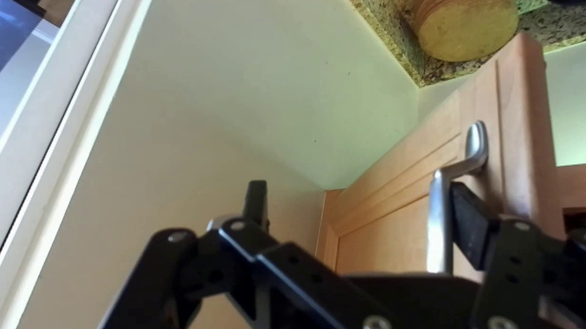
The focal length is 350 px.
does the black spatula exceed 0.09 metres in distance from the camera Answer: I don't see any black spatula in this image.
Estimate, in the real 3D scene, the distance from the surface at (291,44) to the surface at (293,27). Use a full sentence. Answer: Between the surface at (291,44) and the surface at (293,27), the distance is 0.029 metres.
Point to the silver bar handle. Answer: (439,219)
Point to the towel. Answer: I can't see the towel here.
